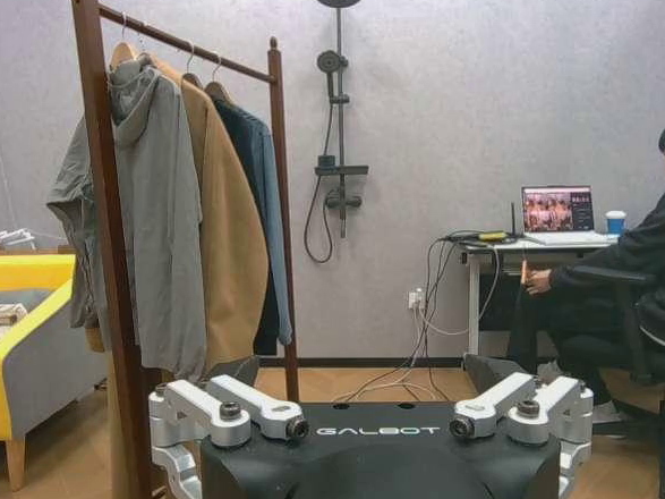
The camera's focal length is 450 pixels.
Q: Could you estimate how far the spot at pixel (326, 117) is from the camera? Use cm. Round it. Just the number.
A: 237
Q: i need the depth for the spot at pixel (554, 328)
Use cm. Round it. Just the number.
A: 172
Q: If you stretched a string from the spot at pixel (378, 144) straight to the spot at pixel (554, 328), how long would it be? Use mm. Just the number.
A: 1244
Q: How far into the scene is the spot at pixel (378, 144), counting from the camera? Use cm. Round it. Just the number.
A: 236
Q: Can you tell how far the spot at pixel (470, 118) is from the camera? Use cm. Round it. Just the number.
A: 230
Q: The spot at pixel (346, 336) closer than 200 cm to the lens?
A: no
